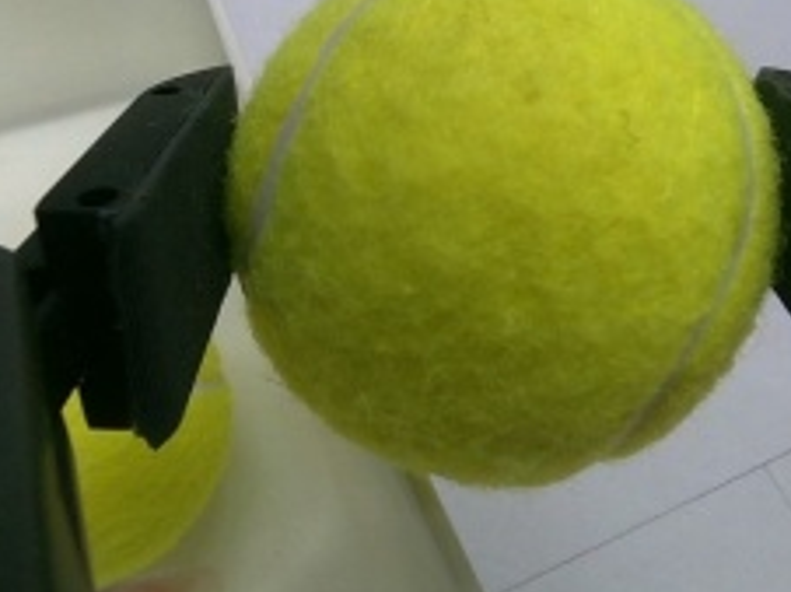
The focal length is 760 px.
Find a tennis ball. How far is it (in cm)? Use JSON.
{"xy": [502, 169], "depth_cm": 7.1}
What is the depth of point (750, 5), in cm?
34.2
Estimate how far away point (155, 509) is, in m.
0.155
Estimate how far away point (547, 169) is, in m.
0.071
